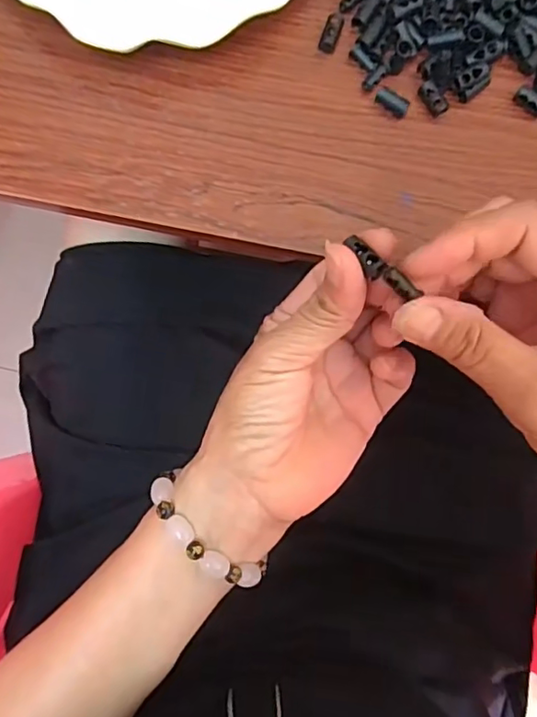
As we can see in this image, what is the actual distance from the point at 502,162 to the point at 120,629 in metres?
0.307

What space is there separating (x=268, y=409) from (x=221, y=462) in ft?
0.106

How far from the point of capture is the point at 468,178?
0.307m

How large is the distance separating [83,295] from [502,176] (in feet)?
0.878

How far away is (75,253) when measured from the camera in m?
0.371

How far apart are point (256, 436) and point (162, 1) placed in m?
0.229

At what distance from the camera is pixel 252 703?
0.282m

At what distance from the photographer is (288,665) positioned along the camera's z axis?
30.4 centimetres

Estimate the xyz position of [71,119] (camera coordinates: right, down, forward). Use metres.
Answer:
(-0.102, -0.124, 0.291)

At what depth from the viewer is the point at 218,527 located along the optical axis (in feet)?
0.798

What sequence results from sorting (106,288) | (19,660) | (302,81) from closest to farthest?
(19,660), (302,81), (106,288)

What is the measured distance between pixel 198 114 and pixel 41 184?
0.089 meters

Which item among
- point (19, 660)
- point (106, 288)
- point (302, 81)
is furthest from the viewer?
point (106, 288)

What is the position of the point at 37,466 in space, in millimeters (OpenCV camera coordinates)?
(-159, 74, 387)

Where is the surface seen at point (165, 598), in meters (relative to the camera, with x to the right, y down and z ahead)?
(-0.046, 0.108, 0.252)

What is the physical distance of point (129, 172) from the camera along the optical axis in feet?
0.959

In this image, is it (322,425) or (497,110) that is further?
(497,110)

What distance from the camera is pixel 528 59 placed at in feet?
1.009

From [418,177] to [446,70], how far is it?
0.058 m

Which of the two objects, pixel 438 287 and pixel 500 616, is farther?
pixel 500 616

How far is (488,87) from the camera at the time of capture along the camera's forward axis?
31.1 cm

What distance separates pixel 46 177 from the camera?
289 millimetres

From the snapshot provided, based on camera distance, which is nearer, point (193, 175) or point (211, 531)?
point (211, 531)
